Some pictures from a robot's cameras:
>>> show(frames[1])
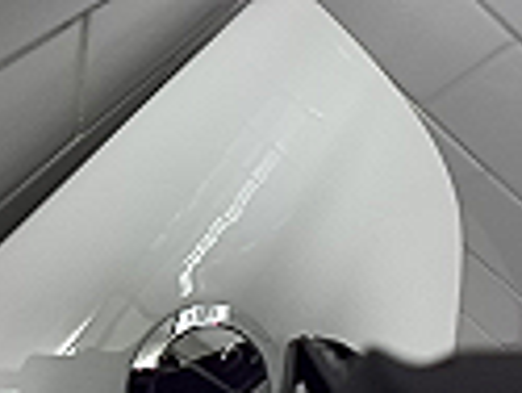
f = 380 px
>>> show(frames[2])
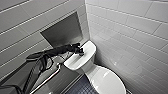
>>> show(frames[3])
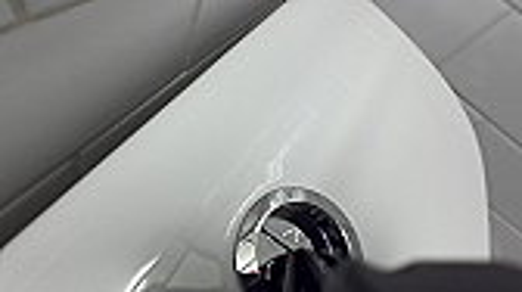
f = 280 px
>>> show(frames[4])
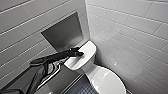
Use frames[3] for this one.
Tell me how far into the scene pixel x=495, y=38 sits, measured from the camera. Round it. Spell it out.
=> Twenty-six centimetres
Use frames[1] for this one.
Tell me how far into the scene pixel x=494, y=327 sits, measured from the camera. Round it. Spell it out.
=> Forty-five centimetres
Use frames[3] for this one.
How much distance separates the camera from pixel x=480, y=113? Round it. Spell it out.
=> Thirty centimetres
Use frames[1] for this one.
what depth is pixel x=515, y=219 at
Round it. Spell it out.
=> Thirty-four centimetres
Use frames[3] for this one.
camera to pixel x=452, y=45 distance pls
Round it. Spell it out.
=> Twenty-eight centimetres
